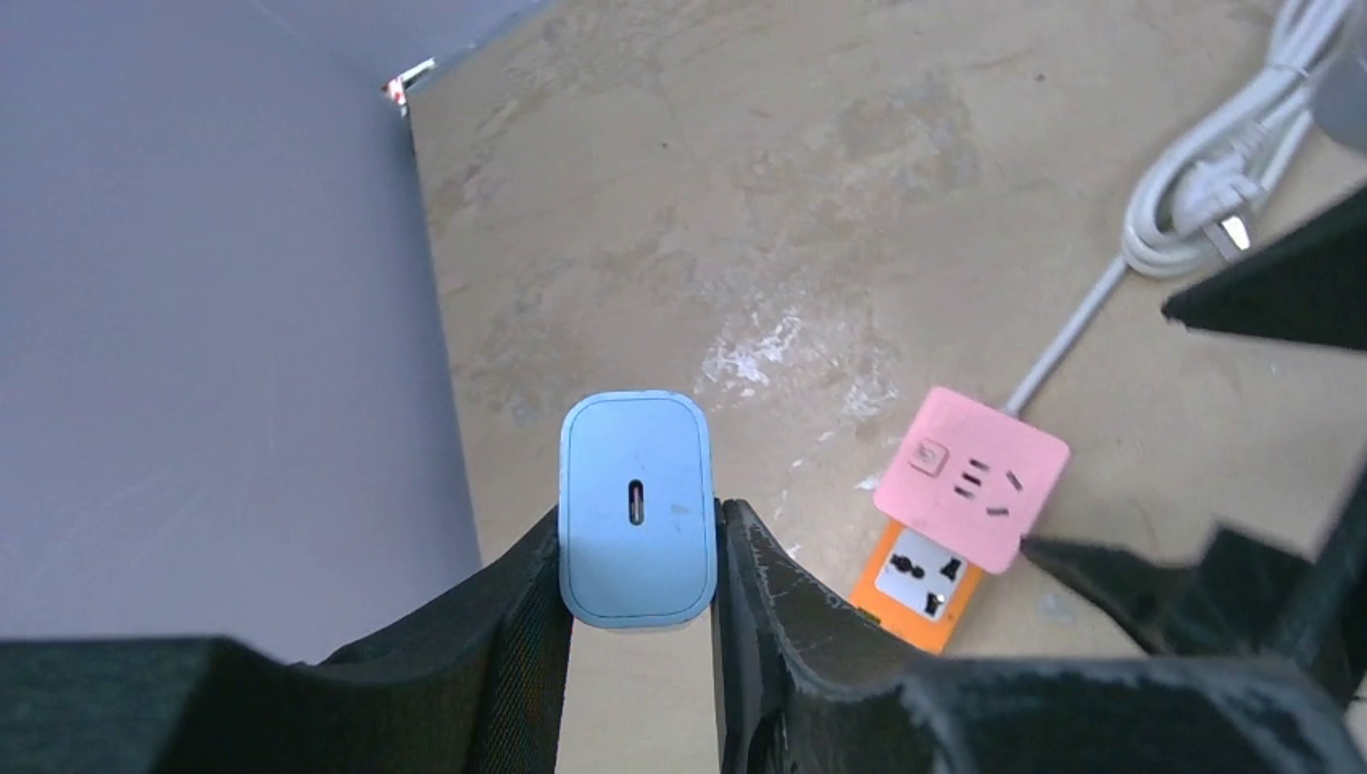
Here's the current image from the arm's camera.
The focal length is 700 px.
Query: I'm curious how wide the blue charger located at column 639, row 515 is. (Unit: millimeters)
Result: Close to 27 millimeters.
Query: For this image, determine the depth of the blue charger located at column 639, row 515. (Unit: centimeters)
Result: It's about 12.3 centimeters away.
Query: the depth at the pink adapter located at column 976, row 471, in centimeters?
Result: I'd say 27.7 centimeters.
